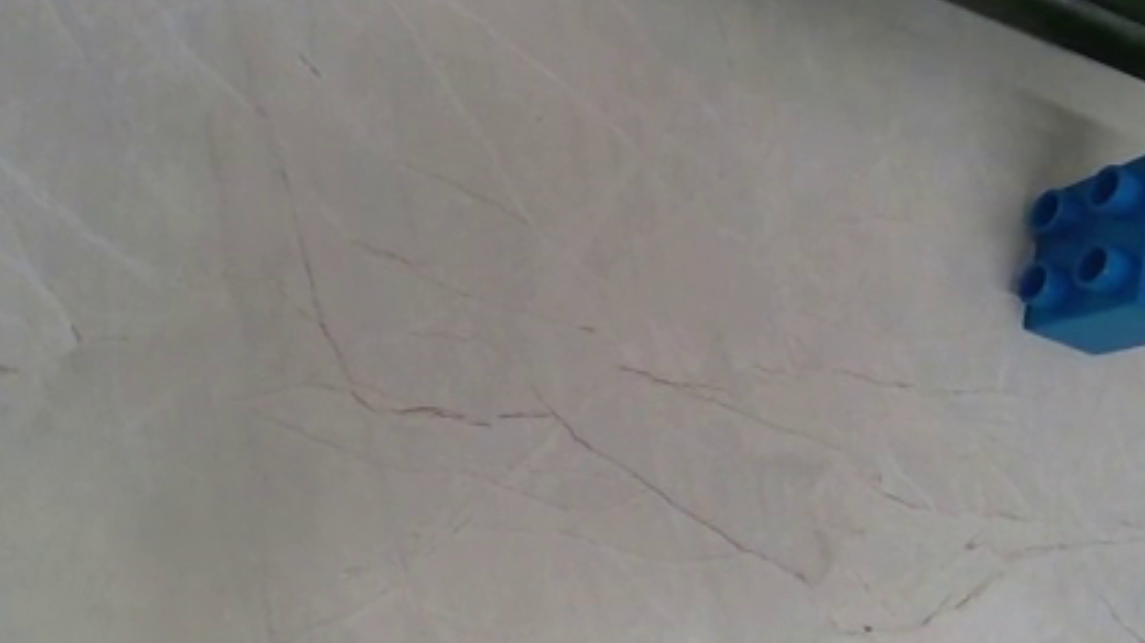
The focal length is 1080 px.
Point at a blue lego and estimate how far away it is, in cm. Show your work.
Location: (1124, 270)
Edges: (1112, 350), (1137, 159)
Apparent size = sqrt((1137 - 1112)^2 + (350 - 159)^2) = 193 px
True size: about 3.8 cm
Distance from the camera = focal length * true size / apparent size = 1080 * 3.8 / 193 = 21.3 cm
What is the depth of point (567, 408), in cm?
19.8
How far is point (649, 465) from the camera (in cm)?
20.1
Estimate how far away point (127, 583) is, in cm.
17.5
